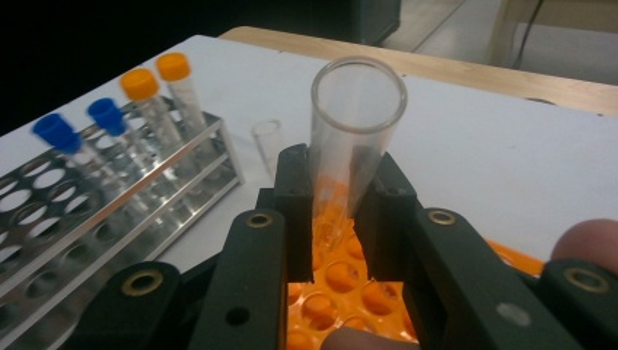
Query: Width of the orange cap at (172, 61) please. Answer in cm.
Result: About 2.0 centimetres.
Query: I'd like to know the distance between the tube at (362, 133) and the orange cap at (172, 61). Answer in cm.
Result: About 18.7 centimetres.
